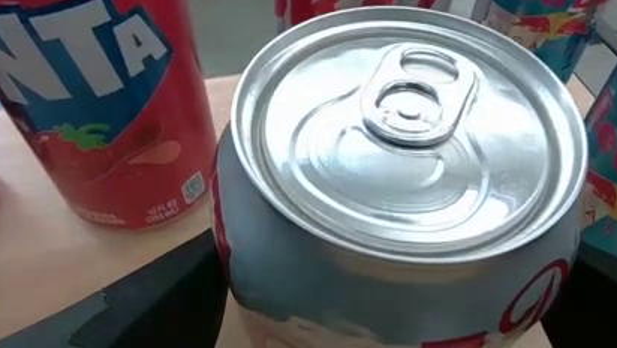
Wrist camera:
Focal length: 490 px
Work out how far the gripper fingertips are from the silver-and-red can at pixel (400, 204). I need it in centimetres. about 3.8 cm
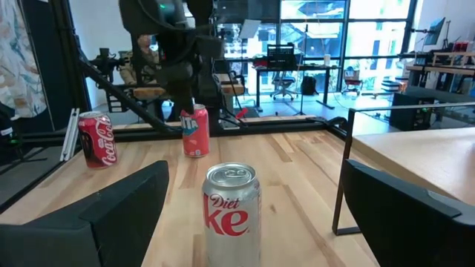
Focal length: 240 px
Work out how far the gripper fingertips are from the Diet Coke can at pixel (231, 208). I need it in centimetres. about 13.4 cm
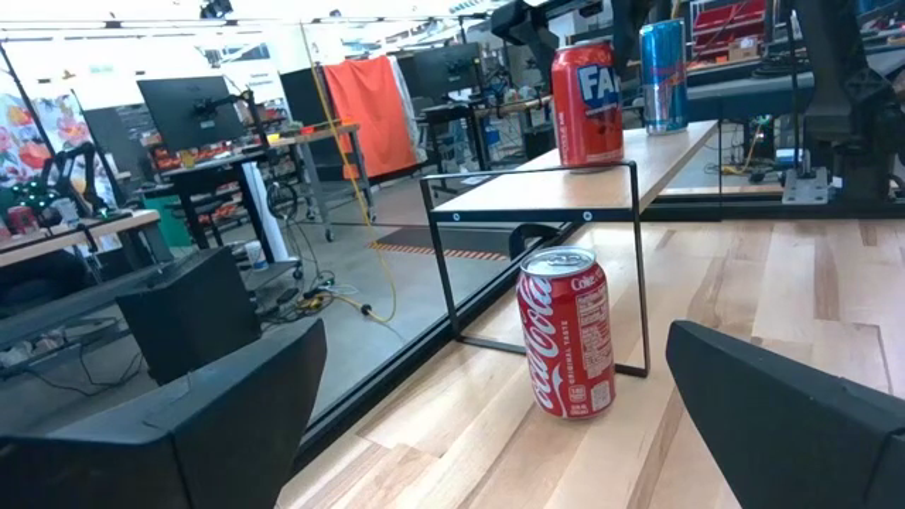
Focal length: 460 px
Work out how far the gripper fingertips are from the red cola can at pixel (567, 332). I need it in centimetres. about 21.9 cm
